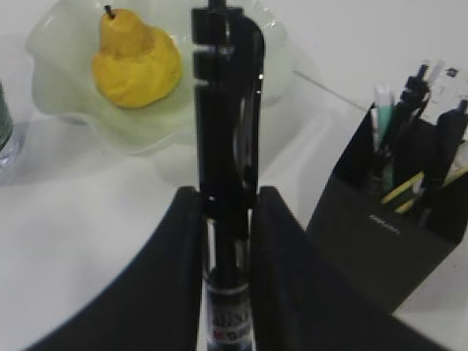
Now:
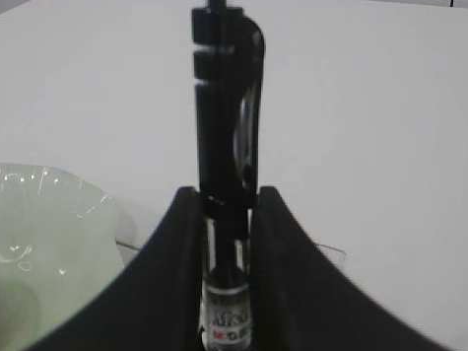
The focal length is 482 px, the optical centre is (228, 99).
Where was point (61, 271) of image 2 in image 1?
hidden
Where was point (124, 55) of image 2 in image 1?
out of view
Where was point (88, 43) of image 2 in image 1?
out of view
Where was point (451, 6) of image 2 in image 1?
out of view
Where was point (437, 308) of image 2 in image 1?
out of view
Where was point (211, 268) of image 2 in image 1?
moved
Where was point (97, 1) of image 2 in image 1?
out of view
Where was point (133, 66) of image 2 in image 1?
out of view
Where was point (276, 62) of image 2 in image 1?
out of view
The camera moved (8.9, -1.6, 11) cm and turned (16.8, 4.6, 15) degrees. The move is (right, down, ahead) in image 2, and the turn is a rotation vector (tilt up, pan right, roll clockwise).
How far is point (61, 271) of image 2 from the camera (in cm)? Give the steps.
Same point in image 1: hidden, so can't triangulate
Depth by eye ≈ 34.1 cm
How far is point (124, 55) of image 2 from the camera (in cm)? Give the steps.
Same point in image 1: out of view, so can't triangulate
Depth by eye ≈ 66.3 cm
